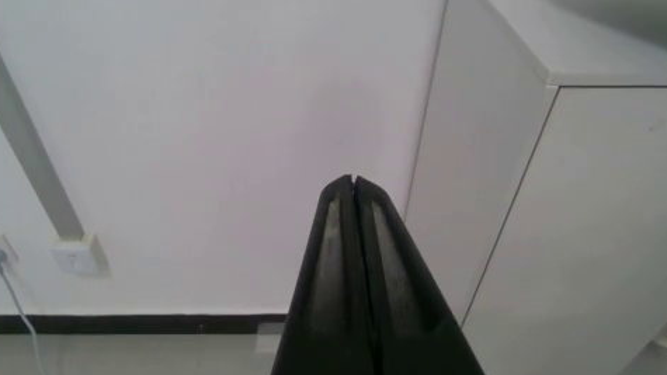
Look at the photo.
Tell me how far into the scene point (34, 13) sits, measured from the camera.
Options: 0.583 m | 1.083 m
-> 0.583 m
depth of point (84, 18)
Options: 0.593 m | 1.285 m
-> 0.593 m
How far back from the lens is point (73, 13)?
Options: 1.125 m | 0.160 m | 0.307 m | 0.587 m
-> 0.587 m
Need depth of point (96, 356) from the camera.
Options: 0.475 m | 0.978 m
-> 0.978 m
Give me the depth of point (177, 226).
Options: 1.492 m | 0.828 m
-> 0.828 m
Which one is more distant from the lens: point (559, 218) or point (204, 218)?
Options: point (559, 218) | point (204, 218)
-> point (204, 218)
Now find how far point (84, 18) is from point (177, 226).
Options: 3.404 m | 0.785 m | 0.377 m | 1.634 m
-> 0.377 m
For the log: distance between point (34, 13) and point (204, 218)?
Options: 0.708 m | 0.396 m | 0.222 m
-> 0.396 m
